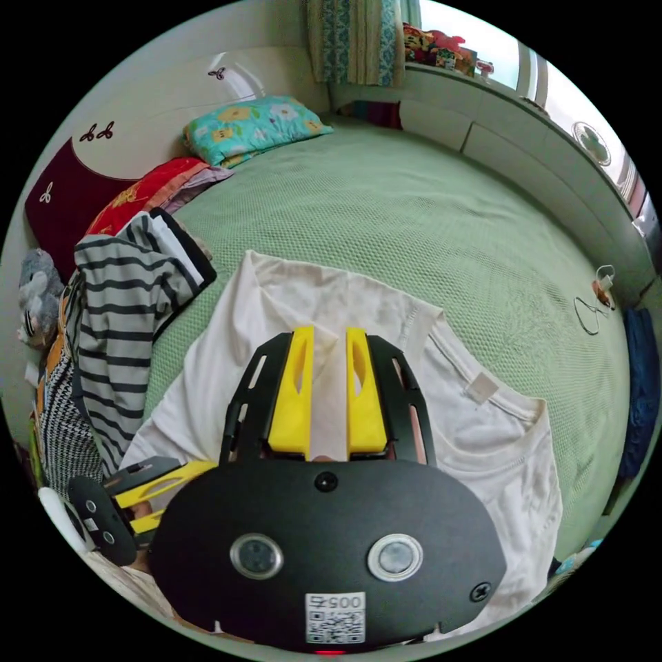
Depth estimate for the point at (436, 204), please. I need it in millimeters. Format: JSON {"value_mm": 289}
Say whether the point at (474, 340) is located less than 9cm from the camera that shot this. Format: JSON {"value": false}
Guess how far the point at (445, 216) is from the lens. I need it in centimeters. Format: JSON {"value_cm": 27.4}
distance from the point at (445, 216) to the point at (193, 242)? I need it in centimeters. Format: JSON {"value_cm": 42.2}
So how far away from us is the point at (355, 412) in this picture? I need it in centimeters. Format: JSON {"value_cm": 7.0}
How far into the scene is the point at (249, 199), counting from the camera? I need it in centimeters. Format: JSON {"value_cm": 30.5}
